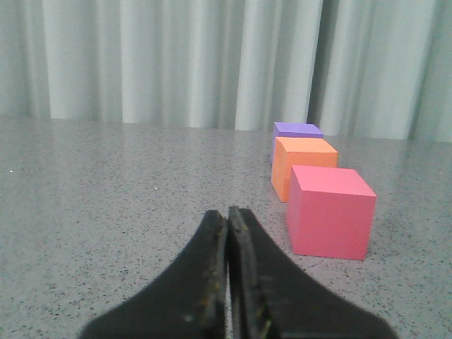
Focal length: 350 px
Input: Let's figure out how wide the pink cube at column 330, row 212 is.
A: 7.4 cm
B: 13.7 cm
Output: A
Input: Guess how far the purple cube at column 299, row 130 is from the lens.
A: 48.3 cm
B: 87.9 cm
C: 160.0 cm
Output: A
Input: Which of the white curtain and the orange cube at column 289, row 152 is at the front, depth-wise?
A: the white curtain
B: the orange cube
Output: B
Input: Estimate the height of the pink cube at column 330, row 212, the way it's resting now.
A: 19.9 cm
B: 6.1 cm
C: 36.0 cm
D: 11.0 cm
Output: B
